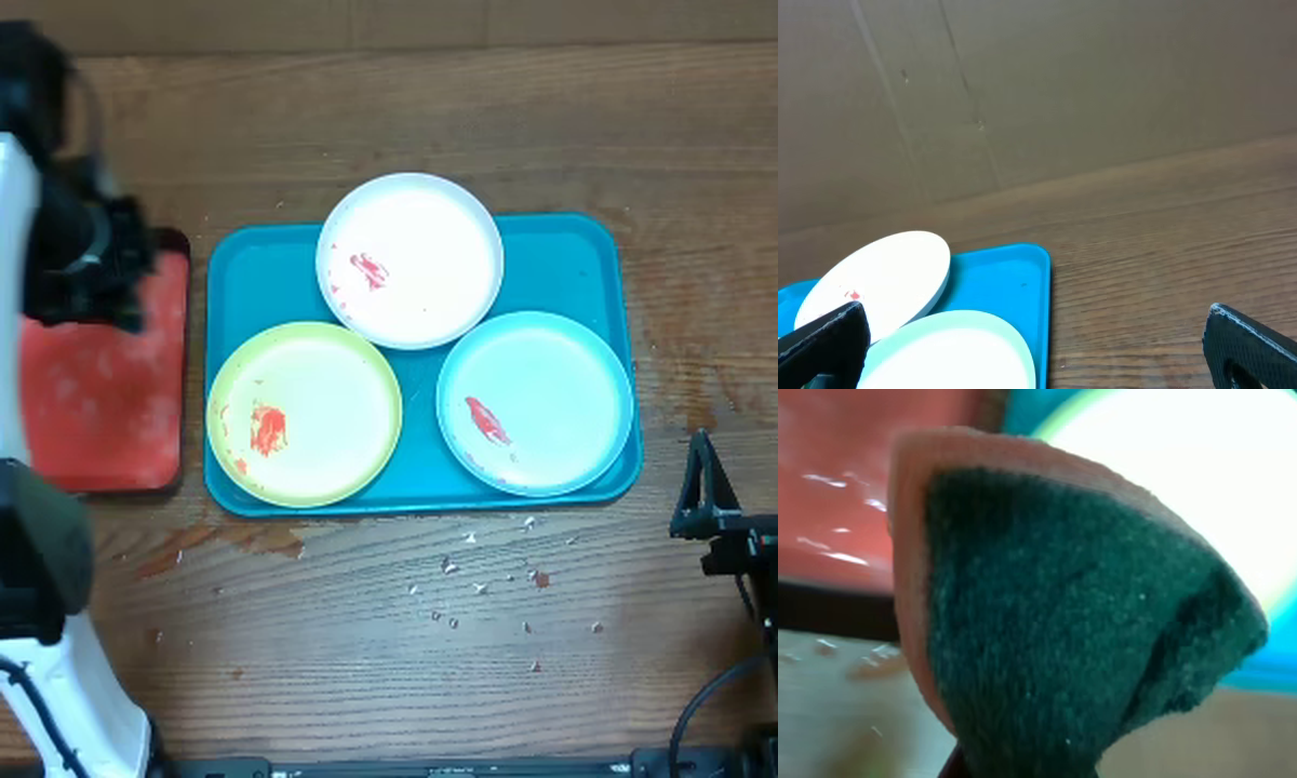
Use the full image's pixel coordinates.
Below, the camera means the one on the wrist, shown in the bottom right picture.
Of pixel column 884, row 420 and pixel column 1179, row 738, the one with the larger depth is pixel column 1179, row 738.
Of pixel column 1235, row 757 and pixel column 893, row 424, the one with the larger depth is pixel column 1235, row 757.
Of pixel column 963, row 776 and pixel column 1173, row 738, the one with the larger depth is pixel column 1173, row 738.
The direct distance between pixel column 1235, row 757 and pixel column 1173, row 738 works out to 6.6 centimetres.
